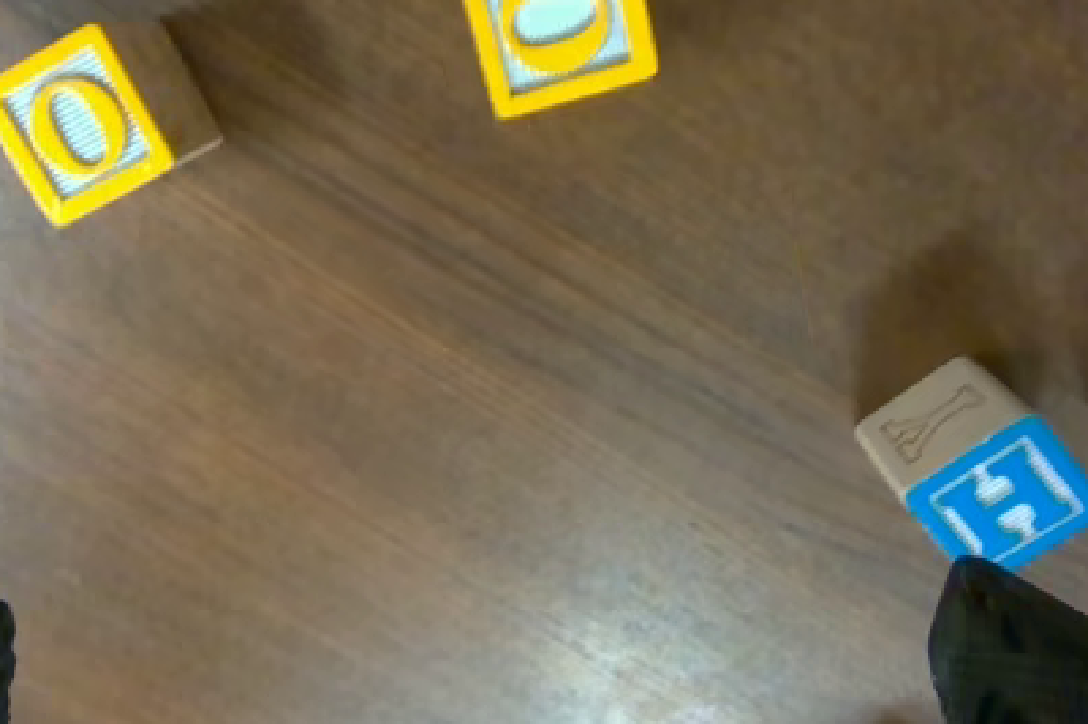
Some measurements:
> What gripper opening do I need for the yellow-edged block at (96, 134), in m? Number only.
0.040
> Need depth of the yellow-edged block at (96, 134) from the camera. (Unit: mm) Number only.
171
